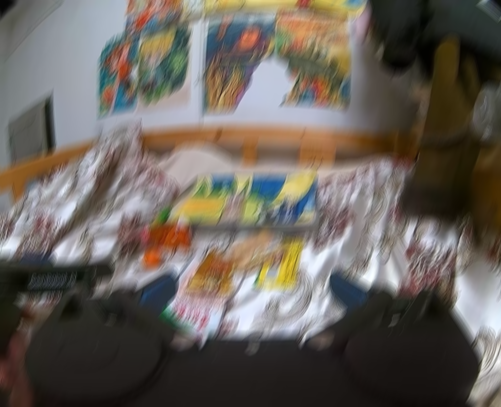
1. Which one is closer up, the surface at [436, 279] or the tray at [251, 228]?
The surface at [436, 279].
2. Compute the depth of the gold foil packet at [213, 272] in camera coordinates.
13in.
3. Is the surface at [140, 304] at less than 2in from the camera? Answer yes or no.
No.
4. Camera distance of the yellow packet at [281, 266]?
13in.
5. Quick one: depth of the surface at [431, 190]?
13in.
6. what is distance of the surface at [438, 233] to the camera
13in.
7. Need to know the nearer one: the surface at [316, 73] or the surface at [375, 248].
The surface at [375, 248].
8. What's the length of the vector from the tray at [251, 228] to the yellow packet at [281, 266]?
5in.
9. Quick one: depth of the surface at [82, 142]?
37in.
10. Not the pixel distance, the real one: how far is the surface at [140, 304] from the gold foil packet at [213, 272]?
11in.
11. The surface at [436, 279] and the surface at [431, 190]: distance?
6in.
